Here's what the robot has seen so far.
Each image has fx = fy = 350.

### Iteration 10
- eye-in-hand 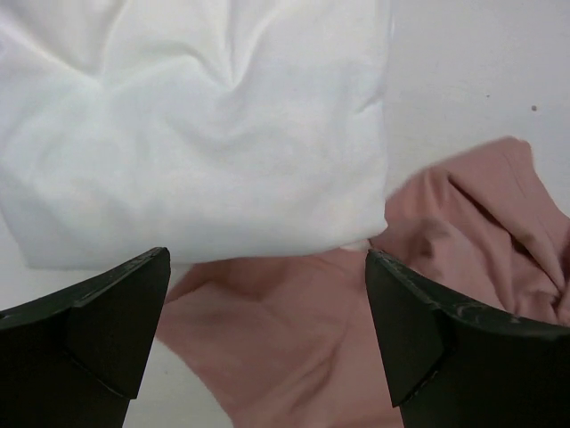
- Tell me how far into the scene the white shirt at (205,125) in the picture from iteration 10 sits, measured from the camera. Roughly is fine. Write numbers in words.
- twenty-two centimetres

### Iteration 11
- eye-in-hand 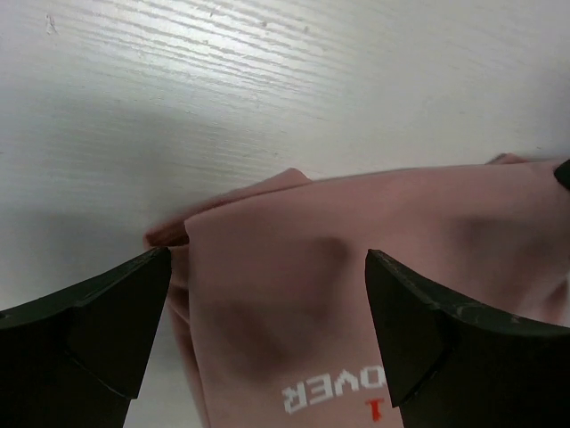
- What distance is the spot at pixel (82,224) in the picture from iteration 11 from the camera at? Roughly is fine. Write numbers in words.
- fifteen centimetres
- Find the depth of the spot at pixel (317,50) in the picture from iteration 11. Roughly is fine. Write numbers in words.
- fifteen centimetres
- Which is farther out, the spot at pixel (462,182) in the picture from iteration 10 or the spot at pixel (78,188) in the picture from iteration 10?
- the spot at pixel (462,182) in the picture from iteration 10
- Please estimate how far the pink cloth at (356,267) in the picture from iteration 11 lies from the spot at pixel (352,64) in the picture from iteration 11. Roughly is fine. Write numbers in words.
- nine centimetres
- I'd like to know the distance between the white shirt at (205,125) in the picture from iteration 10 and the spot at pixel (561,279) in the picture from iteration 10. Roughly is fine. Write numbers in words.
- thirty-nine centimetres
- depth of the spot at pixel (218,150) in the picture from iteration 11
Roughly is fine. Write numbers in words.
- sixteen centimetres
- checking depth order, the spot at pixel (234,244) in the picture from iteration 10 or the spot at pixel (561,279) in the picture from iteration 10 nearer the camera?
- the spot at pixel (234,244) in the picture from iteration 10
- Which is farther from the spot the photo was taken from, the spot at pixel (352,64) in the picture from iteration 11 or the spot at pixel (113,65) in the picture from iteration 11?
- the spot at pixel (352,64) in the picture from iteration 11
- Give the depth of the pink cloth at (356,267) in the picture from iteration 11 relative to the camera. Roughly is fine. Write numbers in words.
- seventeen centimetres
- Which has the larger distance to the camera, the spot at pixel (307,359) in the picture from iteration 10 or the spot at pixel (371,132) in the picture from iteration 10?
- the spot at pixel (307,359) in the picture from iteration 10
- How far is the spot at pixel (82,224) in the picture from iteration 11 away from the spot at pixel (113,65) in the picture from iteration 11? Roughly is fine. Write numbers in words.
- seven centimetres
